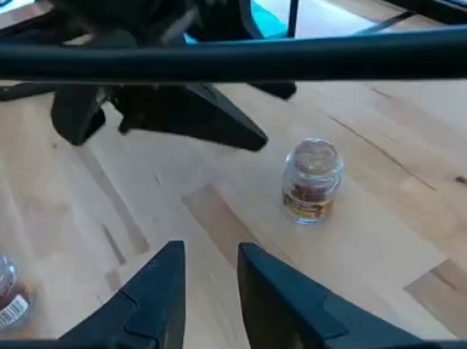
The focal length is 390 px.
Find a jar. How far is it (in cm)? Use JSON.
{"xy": [315, 164], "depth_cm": 27.6}
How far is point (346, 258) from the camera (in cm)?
28.9
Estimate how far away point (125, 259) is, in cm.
31.3
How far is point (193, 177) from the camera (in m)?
0.362
